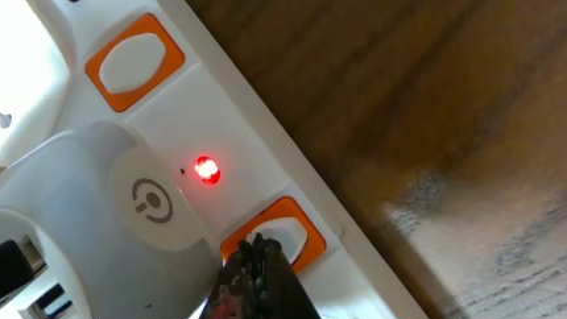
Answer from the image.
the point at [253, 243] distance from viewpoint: 9.8 cm
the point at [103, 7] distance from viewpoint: 9.5 cm
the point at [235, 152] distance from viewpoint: 9.8 cm
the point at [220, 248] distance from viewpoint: 10.0 cm
